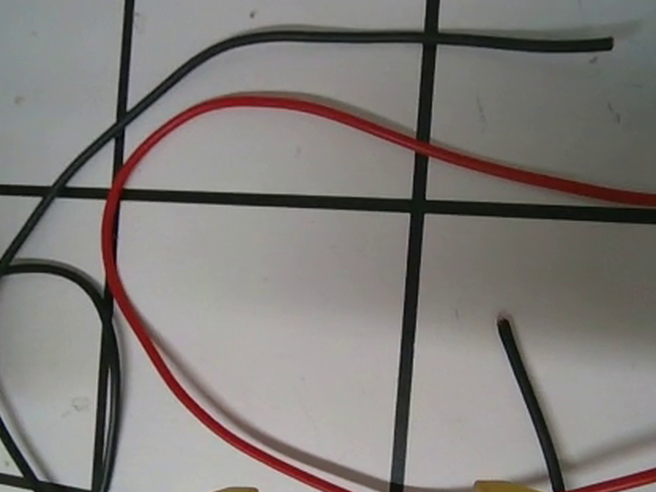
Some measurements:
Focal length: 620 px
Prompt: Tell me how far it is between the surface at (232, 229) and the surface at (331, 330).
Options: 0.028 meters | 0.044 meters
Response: 0.044 meters

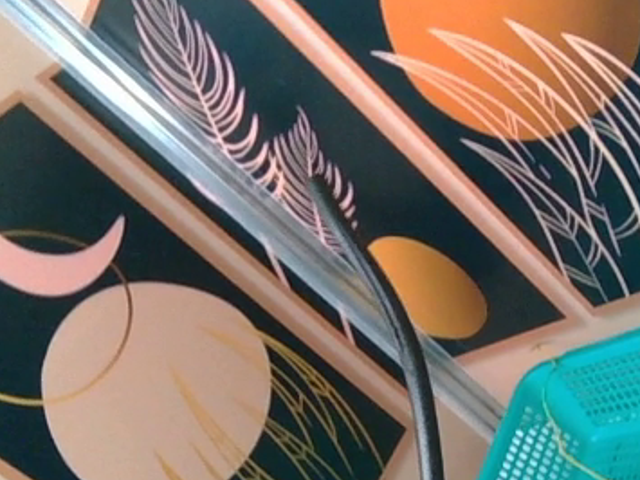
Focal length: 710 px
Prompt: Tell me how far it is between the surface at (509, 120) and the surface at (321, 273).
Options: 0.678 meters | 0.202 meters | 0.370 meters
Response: 0.370 meters

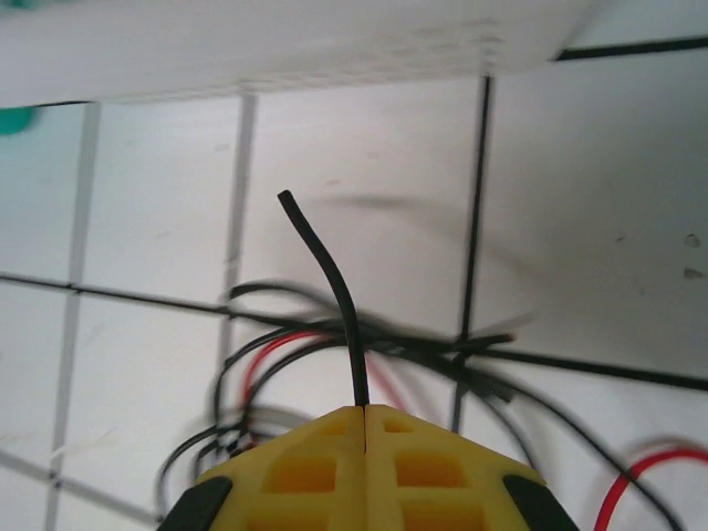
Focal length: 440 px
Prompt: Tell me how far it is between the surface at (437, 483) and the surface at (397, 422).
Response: 0.013 meters.

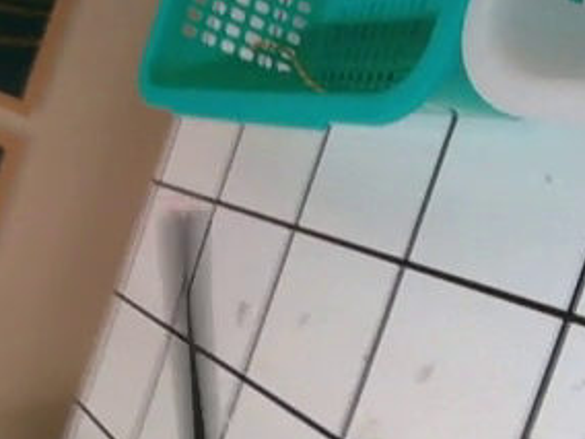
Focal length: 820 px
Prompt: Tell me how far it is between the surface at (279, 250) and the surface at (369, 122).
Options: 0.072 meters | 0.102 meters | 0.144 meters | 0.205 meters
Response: 0.205 meters

